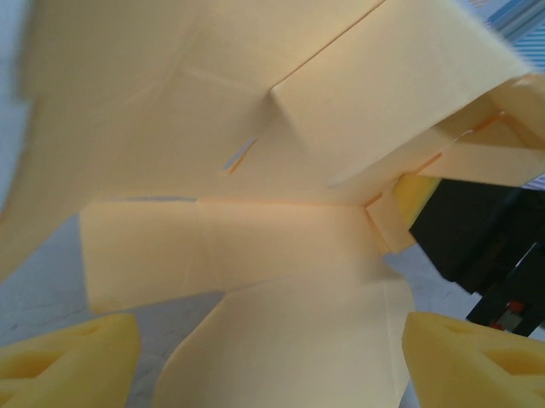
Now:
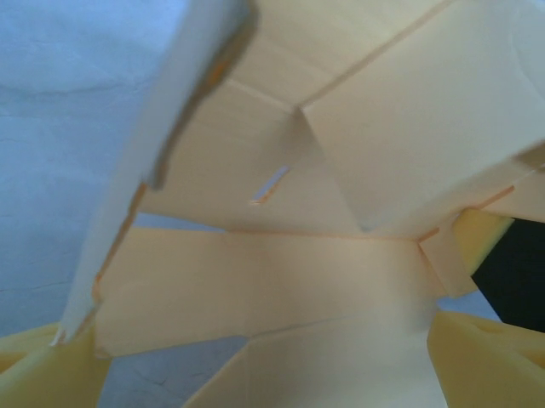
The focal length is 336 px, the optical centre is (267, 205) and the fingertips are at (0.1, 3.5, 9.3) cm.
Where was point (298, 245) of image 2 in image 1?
[262, 211]
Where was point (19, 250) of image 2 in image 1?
out of view
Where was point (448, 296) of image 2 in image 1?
[391, 252]
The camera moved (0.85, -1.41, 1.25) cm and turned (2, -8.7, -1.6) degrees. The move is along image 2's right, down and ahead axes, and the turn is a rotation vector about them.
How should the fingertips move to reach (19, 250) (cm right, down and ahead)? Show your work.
In image 1: out of view, so can't triangulate
Depth by eye: about 15.0 cm
Right of the camera: about -11.3 cm
Down from the camera: about 2.1 cm
Offset = (right, down, depth) - fingertips = (-11.3, 2.1, 15.0) - (0.1, 3.5, 9.3) = (-11.4, -1.4, 5.7) cm
Would the fingertips close on that exact spot? no
